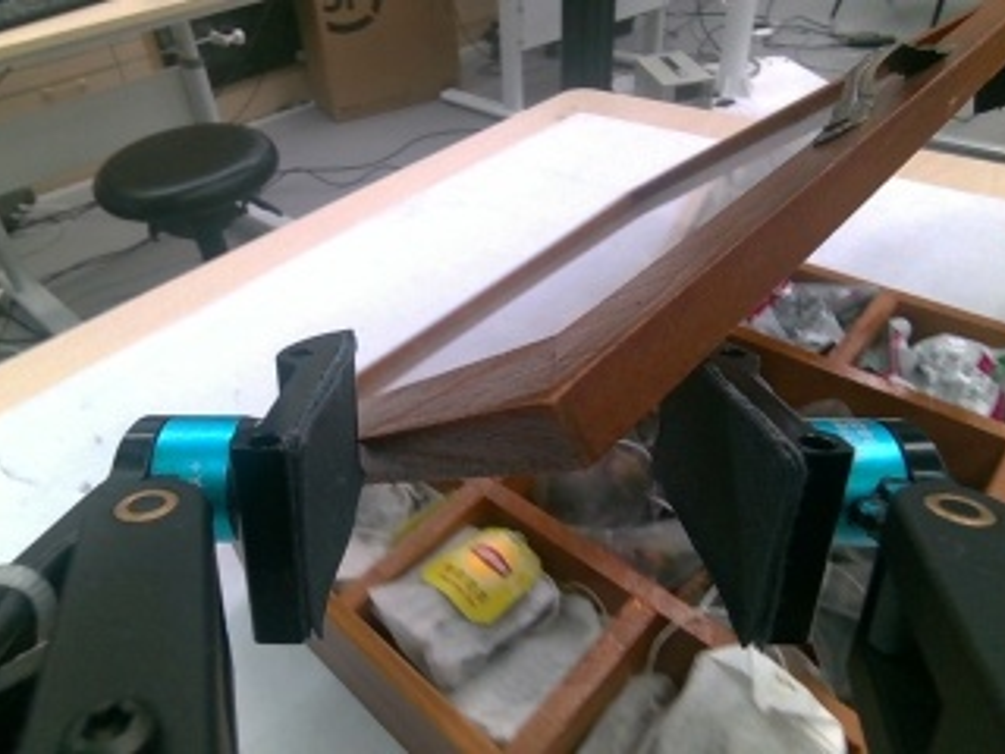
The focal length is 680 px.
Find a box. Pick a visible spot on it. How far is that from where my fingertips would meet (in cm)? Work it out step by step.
Where the fingertips would meet: at (507, 422), depth ≈ 11.4 cm
Box: at (381, 48), depth ≈ 239.6 cm
Ahead = object depth − fingertip depth = 239.6 − 11.4 = 228.2 cm
Right of the fingertips ≈ -24.9 cm
Down from the fingertips ≈ -116.5 cm
Distance = √(ahead² + right² + down²) = √(228.2² + (-24.9)² + (-116.5)²) = 257.4 cm
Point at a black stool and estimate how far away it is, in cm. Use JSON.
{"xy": [177, 180], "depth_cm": 109.0}
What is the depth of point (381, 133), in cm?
235.7
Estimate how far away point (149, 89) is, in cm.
166.6
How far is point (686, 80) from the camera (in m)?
1.888
